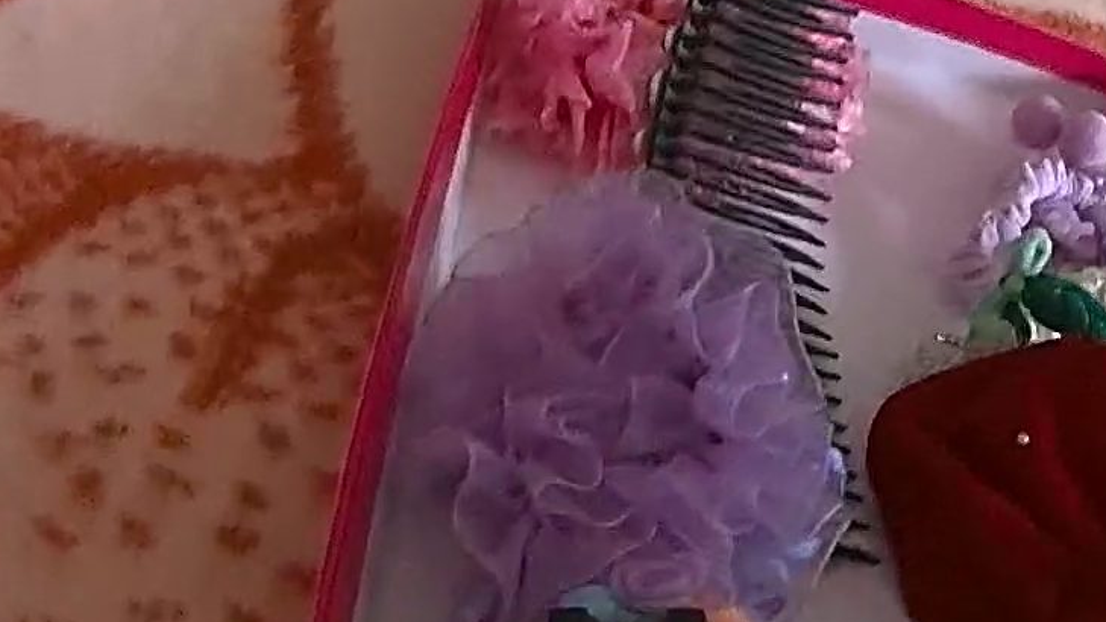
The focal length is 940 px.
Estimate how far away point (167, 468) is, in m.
0.153
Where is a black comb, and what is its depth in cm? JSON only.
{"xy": [745, 113], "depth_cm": 19.7}
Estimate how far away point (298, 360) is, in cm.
17.2
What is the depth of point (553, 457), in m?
0.135
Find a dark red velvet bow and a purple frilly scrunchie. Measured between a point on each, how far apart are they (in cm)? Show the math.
Dark red velvet bow: pixel (1058, 489), depth ≈ 15.7 cm
Purple frilly scrunchie: pixel (610, 393), depth ≈ 13.9 cm
Gap across the image ≈ 8.3 cm
Depth gap = 15.7 − 13.9 = 1.8 cm
Total distance = √(gap across the image² + depth gap²) = √(8.3² + 1.8²) = 8.5 cm
